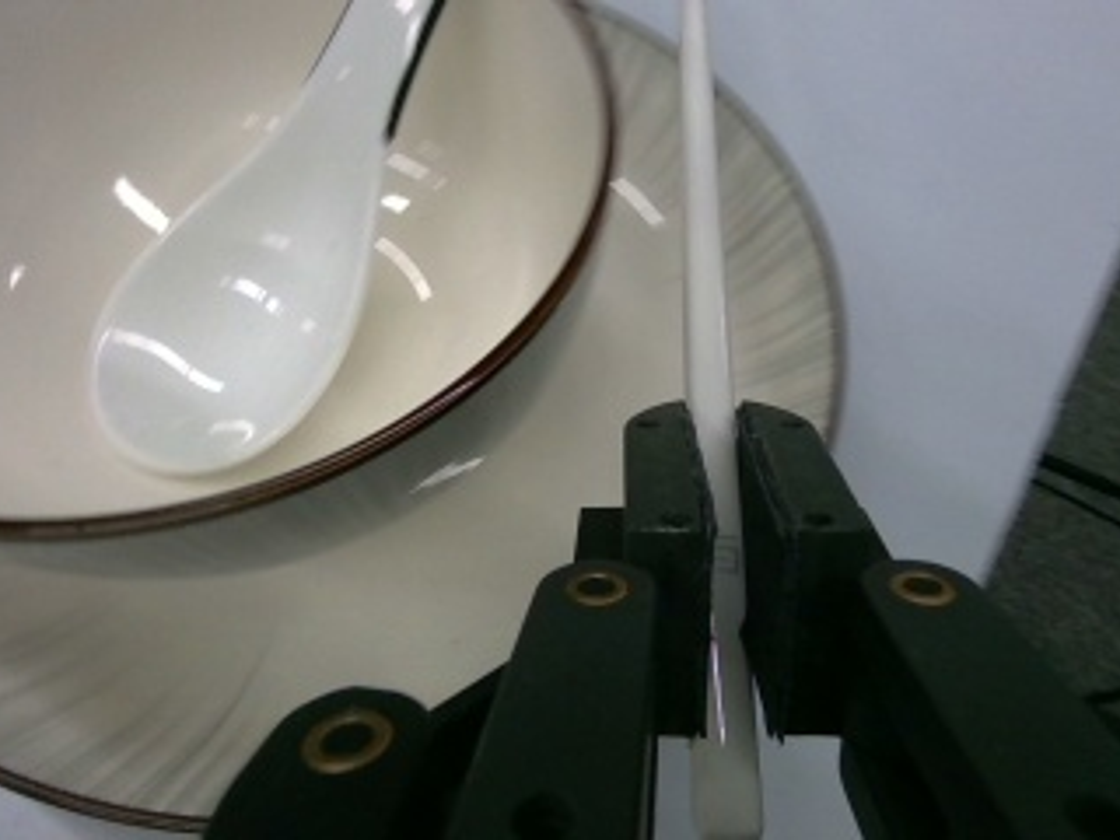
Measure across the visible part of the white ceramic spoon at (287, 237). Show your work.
True size: about 3.2 cm
Endpoints: (223, 184), (360, 298)
Apparent size = sqrt((360 - 223)^2 + (298 - 184)^2) = 178 px
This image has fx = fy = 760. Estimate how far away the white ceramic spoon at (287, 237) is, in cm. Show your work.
Depth = focal length * true size / apparent size = 760 * 3.2 / 178 = 13.7 cm
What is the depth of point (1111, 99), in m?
0.228
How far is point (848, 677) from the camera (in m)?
0.076
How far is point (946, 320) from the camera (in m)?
0.185
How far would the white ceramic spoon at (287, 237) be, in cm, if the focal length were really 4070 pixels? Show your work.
Depth = focal length * true size / apparent size = 4070 * 3.2 / 178 = 73.2 cm
